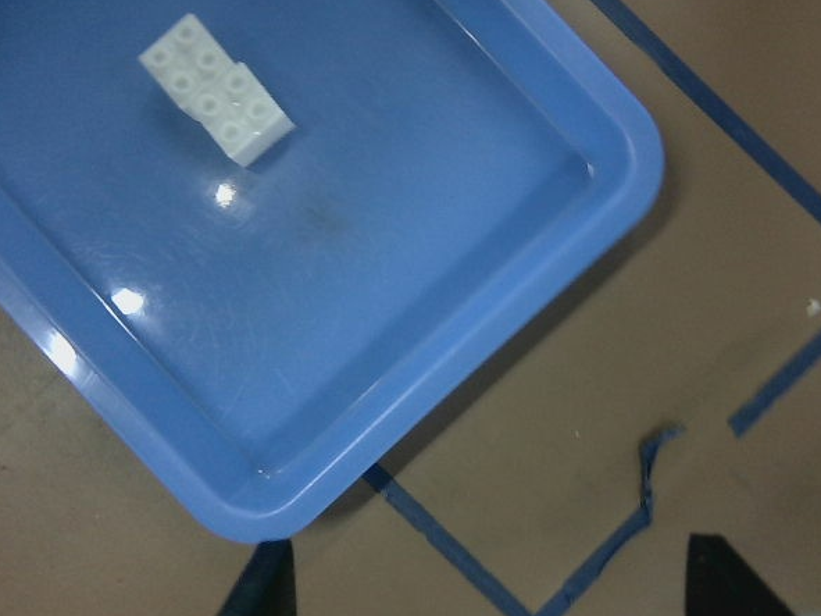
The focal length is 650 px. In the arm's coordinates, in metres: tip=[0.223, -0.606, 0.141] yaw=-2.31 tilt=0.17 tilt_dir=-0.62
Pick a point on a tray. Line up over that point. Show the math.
Tray: pixel (261, 321)
Going straight down, the gripper lands at: (474, 462)
Offset right in the image ~ -0.099 m
Offset up in the image ~ 0.069 m
Image right, in the arm's axes = (cos(yaw), sin(yaw)) = (cos(-2.31), sin(-2.31)) = (-0.674, -0.739)
Image up, in the arm's axes = (-sin(yaw), cos(yaw)) = (0.739, -0.674)
Move = offset right * image right + offset up * image up = -0.099 * (-0.674, -0.739) + 0.069 * (0.739, -0.674) = (0.118, 0.027) m
New position = tip + move = (0.223, -0.606) + (0.118, 0.027) = (0.341, -0.579) m
Distance to move = sqrt(0.118**2 + 0.027**2) = 0.121 m
Lined up to begin with (within 0.02 m)? 0.121 >= 0.02, so no
